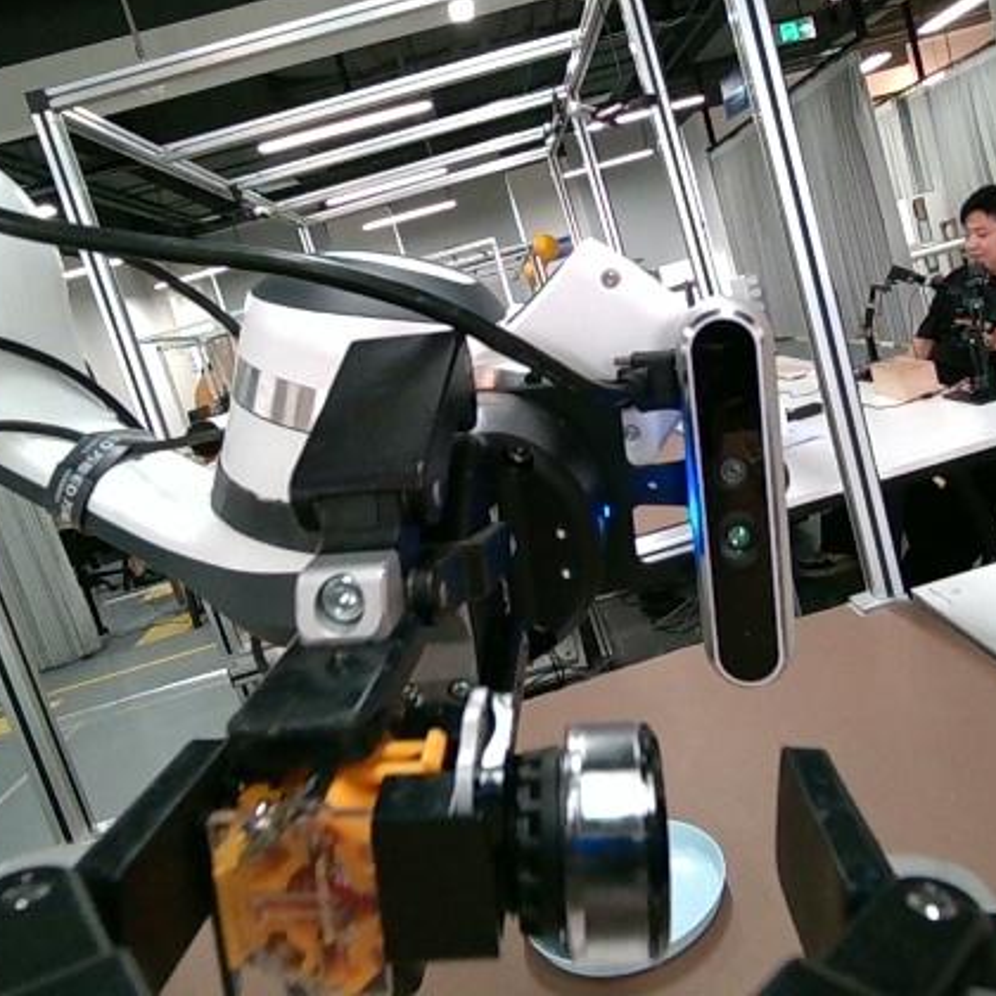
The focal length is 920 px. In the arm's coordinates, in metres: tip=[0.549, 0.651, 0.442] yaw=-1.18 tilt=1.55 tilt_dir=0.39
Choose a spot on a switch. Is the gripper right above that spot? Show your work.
Switch: pixel (527, 840)
Where the gripper would land: (516, 764)
Offset right in the picture ≈ 0.001 m
Offset up in the picture ≈ -0.013 m
Picture right, in the arm's axes = (cos(yaw), sin(yaw)) = (cos(-1.18), sin(-1.18)) = (0.381, -0.925)
Picture up, in the arm's axes = (-sin(yaw), cos(yaw)) = (0.925, 0.381)
Move = offset right · picture right + offset up · picture up = 0.001 · (0.381, -0.925) + (-0.013) · (0.925, 0.381) = (-0.012, -0.006) m
New position = tip + move = (0.549, 0.651) + (-0.012, -0.006) = (0.537, 0.645) m
Distance to move = √((-0.012)² + (-0.006)²) = 0.013 m
Lined up (within 0.02 m)? 0.013 < 0.02, so yes
